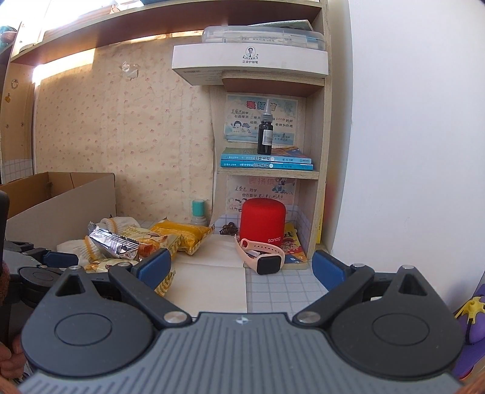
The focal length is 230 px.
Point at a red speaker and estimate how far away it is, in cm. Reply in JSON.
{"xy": [263, 216], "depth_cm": 36.4}
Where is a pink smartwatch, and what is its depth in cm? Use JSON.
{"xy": [268, 263], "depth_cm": 32.8}
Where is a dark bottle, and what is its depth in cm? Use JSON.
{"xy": [265, 130], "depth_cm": 35.5}
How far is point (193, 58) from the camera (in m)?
0.279
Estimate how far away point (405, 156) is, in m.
0.229
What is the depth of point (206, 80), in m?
0.371
